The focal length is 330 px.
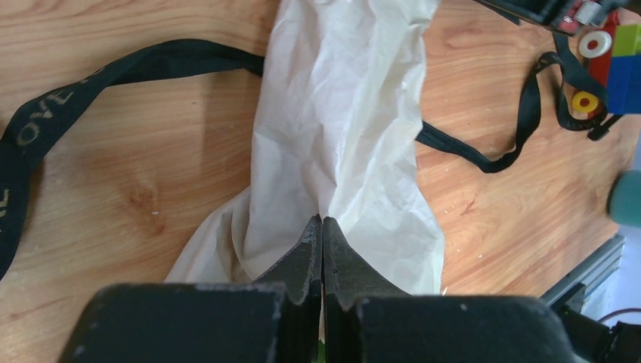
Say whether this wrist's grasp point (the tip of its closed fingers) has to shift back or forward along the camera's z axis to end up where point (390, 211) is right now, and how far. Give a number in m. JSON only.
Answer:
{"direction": "forward", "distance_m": 0.048}

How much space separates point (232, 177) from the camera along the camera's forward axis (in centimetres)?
18.3

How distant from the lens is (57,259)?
0.477 feet

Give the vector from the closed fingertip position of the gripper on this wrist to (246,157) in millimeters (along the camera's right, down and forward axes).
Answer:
(-44, -33, 36)

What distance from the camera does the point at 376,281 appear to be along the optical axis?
0.08 meters

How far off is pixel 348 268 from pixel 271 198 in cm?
8.2

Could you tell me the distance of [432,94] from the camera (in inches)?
10.17

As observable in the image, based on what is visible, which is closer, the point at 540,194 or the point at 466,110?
the point at 466,110

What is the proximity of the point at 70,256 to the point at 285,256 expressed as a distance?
0.12 meters

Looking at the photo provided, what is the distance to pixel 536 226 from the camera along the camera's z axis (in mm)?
423

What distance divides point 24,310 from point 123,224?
5.2 cm

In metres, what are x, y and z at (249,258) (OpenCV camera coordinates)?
(-0.040, 0.038, 0.169)

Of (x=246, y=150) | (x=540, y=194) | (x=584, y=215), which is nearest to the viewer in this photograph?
(x=246, y=150)

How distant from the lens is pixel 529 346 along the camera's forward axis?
0.099 ft

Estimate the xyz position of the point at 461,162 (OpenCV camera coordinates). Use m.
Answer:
(0.123, -0.021, 0.298)

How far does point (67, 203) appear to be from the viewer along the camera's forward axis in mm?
143

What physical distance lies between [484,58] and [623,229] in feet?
2.17

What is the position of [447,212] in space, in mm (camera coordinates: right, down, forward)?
(113, 26, 305)

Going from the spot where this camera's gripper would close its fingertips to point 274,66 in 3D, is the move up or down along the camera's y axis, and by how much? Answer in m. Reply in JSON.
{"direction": "up", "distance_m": 0.076}

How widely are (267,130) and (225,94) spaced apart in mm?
33

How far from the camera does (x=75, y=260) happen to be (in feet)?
0.49

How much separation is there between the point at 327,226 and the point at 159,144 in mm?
95

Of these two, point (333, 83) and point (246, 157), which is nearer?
point (333, 83)

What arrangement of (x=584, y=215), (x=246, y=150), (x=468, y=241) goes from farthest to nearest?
(x=584, y=215) → (x=468, y=241) → (x=246, y=150)

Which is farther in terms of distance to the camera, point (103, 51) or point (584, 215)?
point (584, 215)

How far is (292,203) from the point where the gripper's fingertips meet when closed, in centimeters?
2.0

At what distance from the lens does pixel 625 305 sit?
0.72 metres
